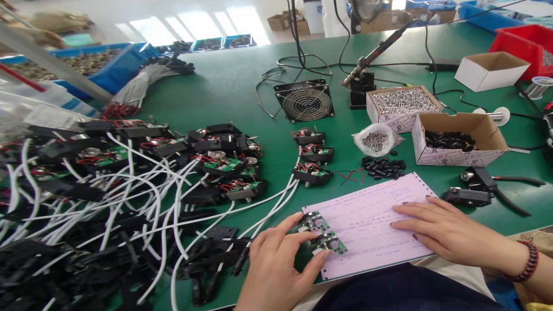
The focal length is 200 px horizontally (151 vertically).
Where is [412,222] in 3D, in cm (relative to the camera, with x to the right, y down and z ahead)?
(19.2, 13.5, 24.6)

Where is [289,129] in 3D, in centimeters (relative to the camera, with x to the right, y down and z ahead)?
(3.4, -9.0, 55.3)

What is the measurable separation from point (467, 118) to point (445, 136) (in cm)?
6.7

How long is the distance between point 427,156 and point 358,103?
285mm

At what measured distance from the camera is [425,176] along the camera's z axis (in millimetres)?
323

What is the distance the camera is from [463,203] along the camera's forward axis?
0.238 meters

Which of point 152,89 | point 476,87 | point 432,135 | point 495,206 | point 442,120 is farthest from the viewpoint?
point 152,89

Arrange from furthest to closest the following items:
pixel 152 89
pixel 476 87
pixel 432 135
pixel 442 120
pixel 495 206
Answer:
pixel 152 89, pixel 476 87, pixel 432 135, pixel 442 120, pixel 495 206

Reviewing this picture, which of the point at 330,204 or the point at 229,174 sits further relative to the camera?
the point at 229,174

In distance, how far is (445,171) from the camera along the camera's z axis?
31.2 cm

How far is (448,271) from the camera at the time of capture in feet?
1.069

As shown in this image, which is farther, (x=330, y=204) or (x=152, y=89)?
(x=152, y=89)

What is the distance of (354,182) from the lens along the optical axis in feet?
1.228

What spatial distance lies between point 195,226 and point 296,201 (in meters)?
0.178

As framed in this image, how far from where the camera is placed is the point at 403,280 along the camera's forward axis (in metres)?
0.270

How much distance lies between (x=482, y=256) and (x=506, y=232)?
0.107 metres

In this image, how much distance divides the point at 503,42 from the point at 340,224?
84.4 cm

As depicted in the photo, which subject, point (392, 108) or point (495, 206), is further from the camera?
point (392, 108)

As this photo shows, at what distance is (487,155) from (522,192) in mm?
124

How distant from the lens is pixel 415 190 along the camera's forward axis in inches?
12.33

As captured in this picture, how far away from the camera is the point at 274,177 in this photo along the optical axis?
0.453 metres

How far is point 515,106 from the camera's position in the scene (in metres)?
0.367

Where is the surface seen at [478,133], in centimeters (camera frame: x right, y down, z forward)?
(41.1, -7.0, 30.9)
